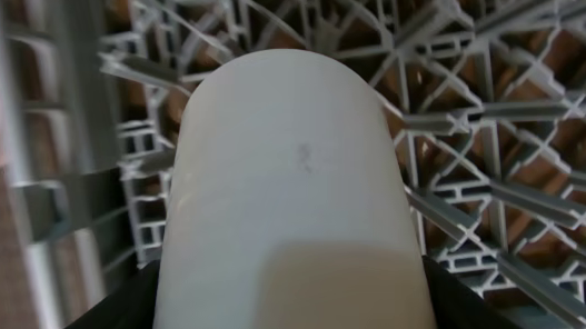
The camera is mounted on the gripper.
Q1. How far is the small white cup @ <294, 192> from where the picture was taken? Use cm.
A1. Looks like 7.7cm.

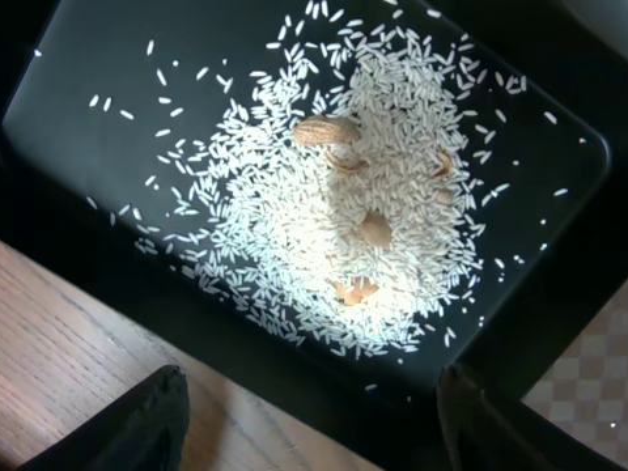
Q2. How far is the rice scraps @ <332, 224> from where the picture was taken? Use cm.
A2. Looks like 19.8cm.

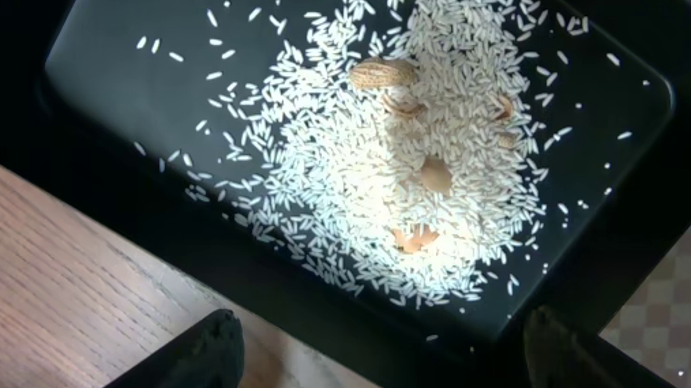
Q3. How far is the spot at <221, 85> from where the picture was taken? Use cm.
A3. Looks like 20.0cm.

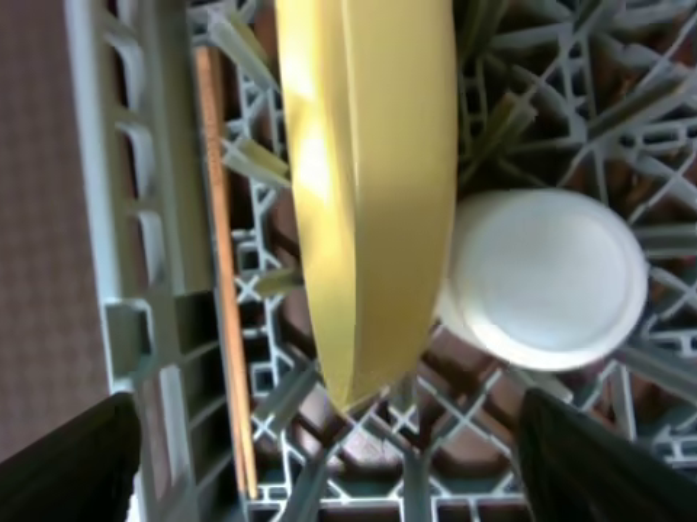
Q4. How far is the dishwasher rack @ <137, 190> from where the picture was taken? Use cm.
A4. Looks like 20.7cm.

